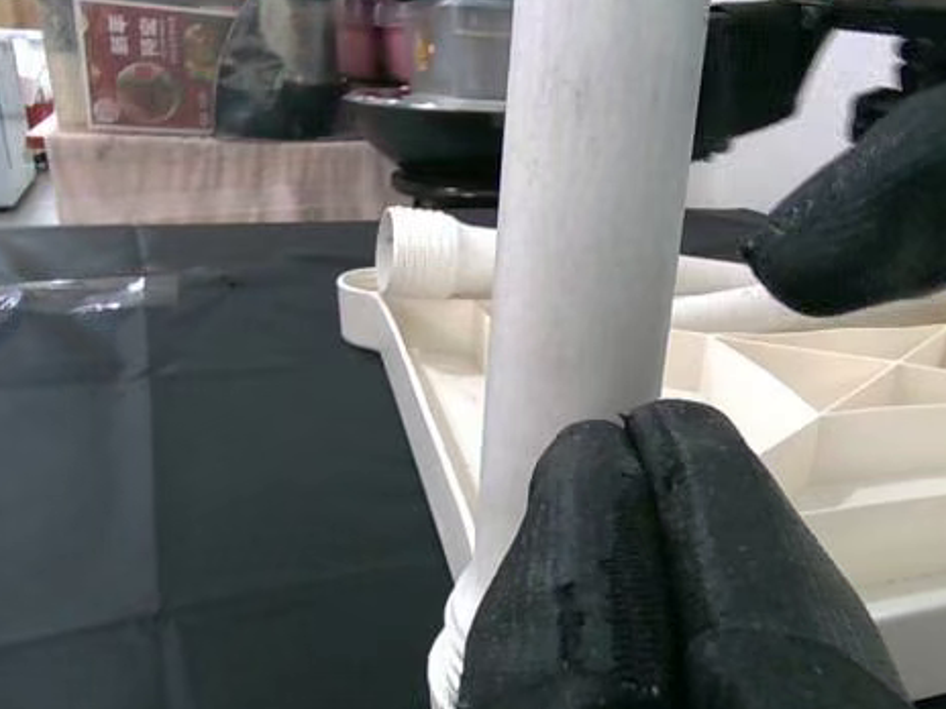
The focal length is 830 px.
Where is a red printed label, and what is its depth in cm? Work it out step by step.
Location: (149, 53)
Endpoints: (145, 130), (155, 4)
Size in pixels = sqrt((155 - 145)^2 + (130 - 4)^2) = 126 px
Actual size: about 16.2 cm
Depth = focal length * actual size / size in pixels = 830 * 16.2 / 126 = 106.7 cm
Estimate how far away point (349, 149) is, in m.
1.207
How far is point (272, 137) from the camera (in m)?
1.186
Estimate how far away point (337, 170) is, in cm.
120.6
